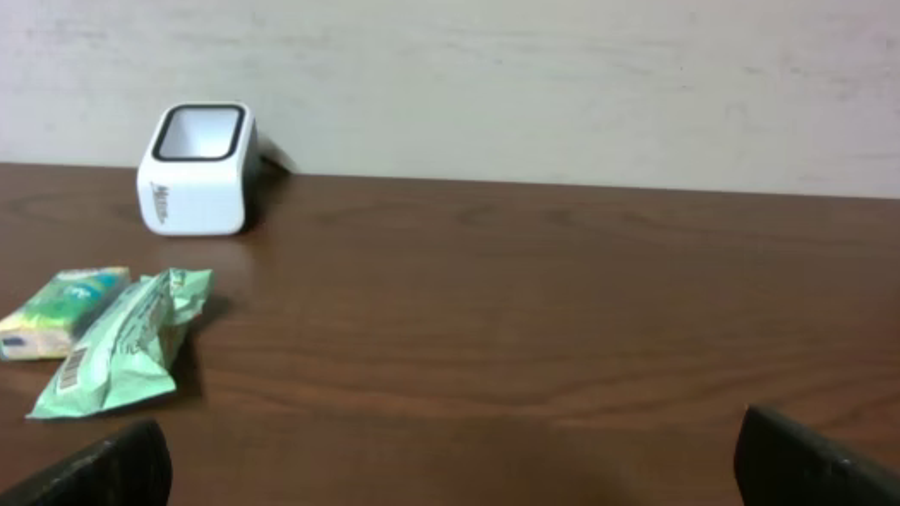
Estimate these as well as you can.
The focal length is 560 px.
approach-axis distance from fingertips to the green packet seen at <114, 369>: 17.4 cm
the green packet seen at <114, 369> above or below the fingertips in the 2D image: above
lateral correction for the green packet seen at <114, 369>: left
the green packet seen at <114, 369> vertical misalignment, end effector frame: 10.4 cm down
